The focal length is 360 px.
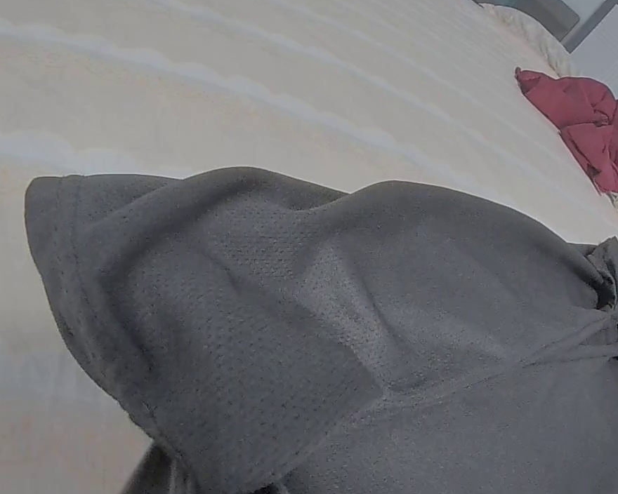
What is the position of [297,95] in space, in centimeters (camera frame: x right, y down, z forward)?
(-0.4, -8.6, 20.2)

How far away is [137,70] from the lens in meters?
0.15

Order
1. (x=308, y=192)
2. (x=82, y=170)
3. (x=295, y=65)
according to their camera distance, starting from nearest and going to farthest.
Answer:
(x=82, y=170) < (x=308, y=192) < (x=295, y=65)

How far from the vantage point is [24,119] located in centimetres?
10.5

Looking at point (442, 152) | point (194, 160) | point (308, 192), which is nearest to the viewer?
point (194, 160)

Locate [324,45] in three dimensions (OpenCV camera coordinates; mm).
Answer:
(18, -153, 262)

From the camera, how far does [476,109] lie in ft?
1.23

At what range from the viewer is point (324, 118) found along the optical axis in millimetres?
204

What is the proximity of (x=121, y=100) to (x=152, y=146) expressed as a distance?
2.9 centimetres

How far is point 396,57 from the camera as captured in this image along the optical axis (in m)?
0.33

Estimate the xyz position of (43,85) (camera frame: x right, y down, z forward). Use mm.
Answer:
(-107, -70, 116)

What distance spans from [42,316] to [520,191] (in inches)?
14.25

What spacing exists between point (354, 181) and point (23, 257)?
151 millimetres

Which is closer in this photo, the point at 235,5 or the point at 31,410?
the point at 31,410

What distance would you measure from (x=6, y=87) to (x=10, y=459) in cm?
13.9

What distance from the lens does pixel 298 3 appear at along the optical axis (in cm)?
29.1

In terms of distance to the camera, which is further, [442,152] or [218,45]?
[442,152]

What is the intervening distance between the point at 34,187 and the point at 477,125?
37.0 centimetres

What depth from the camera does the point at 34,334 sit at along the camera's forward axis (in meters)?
0.08

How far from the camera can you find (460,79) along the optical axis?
1.348 feet

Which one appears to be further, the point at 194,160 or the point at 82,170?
the point at 194,160

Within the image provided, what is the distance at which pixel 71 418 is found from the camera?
2.95 inches

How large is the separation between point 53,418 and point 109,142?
0.10m
